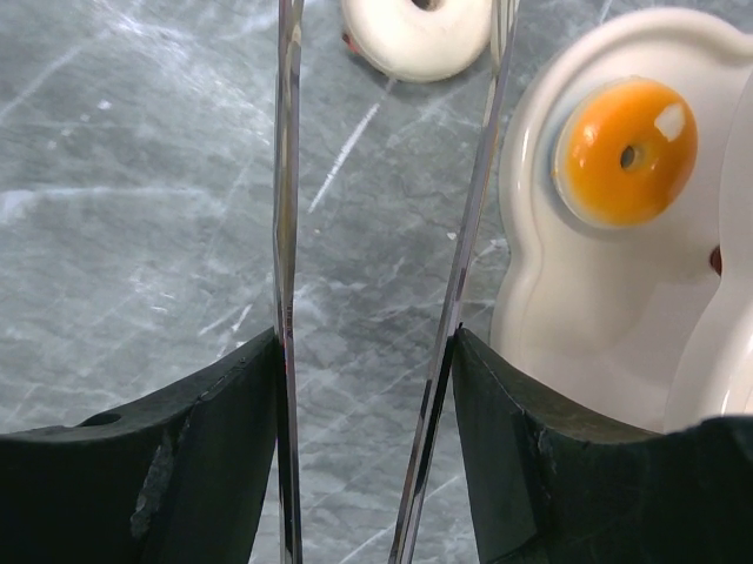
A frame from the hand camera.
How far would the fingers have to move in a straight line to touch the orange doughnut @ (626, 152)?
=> 15.7cm
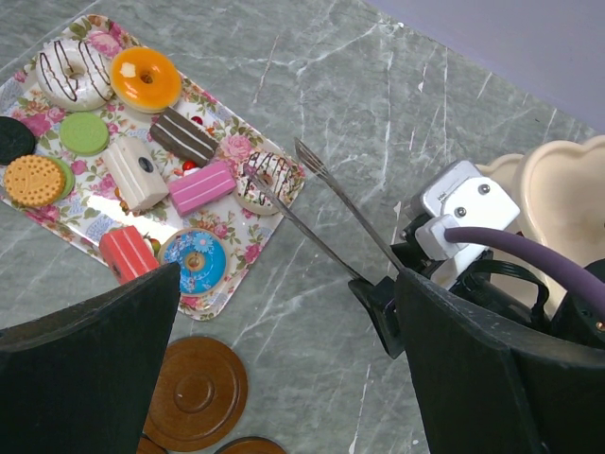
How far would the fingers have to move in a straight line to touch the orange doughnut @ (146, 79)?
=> 34.2cm
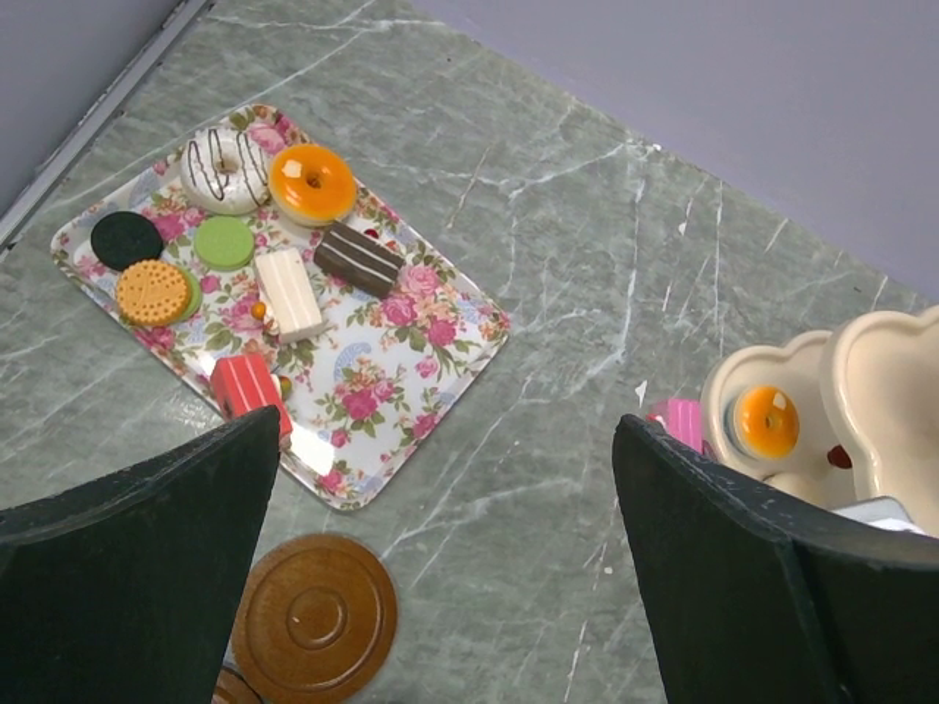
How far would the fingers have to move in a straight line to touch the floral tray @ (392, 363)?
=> 31.9cm
